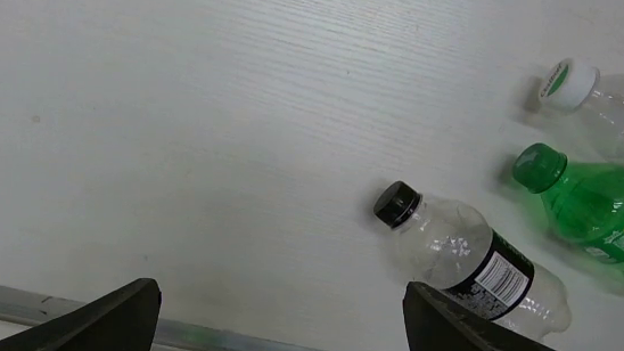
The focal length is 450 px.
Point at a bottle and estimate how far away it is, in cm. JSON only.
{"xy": [449, 247], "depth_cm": 30.7}
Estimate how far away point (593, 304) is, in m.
0.367
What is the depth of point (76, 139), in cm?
31.2
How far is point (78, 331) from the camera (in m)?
0.098
